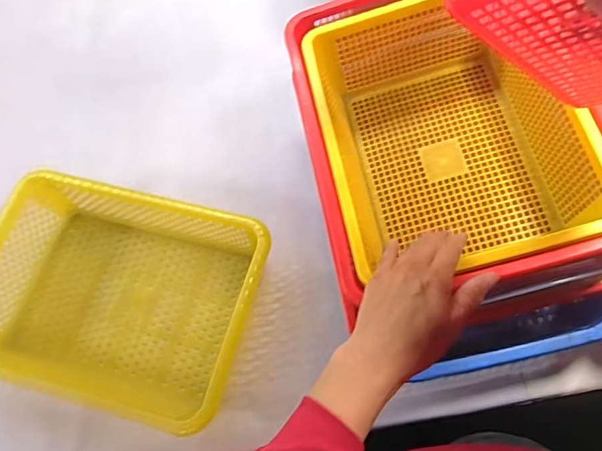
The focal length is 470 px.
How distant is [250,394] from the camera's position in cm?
59.8

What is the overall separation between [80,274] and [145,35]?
443 millimetres

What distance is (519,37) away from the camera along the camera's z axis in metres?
0.234

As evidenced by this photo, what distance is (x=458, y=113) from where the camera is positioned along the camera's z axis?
0.558 metres

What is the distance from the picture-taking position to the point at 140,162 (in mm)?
753

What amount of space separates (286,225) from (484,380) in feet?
1.120

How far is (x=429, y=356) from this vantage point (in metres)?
0.332

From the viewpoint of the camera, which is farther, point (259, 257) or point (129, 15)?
point (129, 15)

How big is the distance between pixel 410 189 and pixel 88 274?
47.2 cm

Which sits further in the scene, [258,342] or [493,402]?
[258,342]

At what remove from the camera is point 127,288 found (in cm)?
67.9

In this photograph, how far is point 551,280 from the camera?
415 millimetres

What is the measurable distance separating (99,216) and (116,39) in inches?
13.61

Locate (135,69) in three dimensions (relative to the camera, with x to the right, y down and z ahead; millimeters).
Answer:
(-282, -268, 827)

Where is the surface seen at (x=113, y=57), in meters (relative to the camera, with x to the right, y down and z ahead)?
(-0.322, -0.291, 0.836)

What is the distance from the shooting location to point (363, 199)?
0.539m

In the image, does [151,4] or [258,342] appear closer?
[258,342]

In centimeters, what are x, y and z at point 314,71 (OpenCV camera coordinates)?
(1.6, -16.5, 49.9)

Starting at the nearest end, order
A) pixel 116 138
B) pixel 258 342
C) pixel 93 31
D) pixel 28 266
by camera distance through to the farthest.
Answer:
pixel 258 342 → pixel 28 266 → pixel 116 138 → pixel 93 31

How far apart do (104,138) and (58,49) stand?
219 mm

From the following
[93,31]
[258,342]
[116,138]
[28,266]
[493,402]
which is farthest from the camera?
[93,31]

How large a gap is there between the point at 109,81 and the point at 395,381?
72.3 cm

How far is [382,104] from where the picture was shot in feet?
1.917
